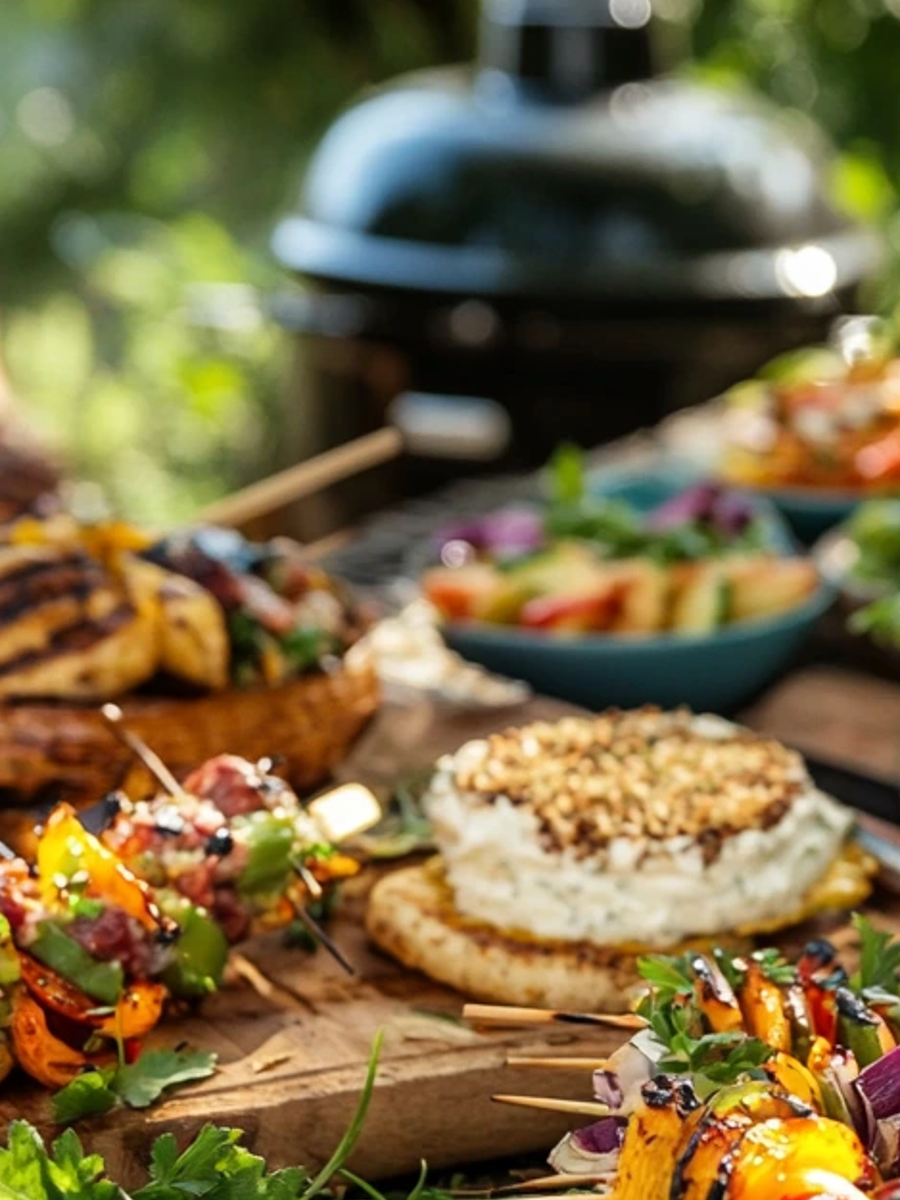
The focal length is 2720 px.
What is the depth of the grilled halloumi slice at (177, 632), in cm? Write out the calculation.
Endpoints: (126, 557), (225, 688)
Actual span ≈ 5.5 cm
Span in pixels = √((225 − 126)² + (688 − 557)²) = 164 px
Depth = focal length × actual span / span in pixels = 2720 × 5.5 / 164 = 91.2 cm
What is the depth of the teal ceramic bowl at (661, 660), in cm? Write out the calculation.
Endpoints: (445, 638), (834, 599)
Actual span ≈ 14.9 cm
Span in pixels = √((834 − 445)² + (638 − 599)²) = 391 px
Depth = focal length × actual span / span in pixels = 2720 × 14.9 / 391 = 103.7 cm
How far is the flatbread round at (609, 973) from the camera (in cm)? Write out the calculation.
Endpoints: (365, 909), (869, 893)
Actual span ≈ 14.9 cm
Span in pixels = √((869 − 365)² + (909 − 893)²) = 504 px
Depth = focal length × actual span / span in pixels = 2720 × 14.9 / 504 = 80.4 cm
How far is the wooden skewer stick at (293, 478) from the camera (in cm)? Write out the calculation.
Endpoints: (206, 523), (401, 434)
Actual span ≈ 8.5 cm
Span in pixels = √((401 − 206)² + (523 − 434)²) = 214 px
Depth = focal length × actual span / span in pixels = 2720 × 8.5 / 214 = 108.0 cm
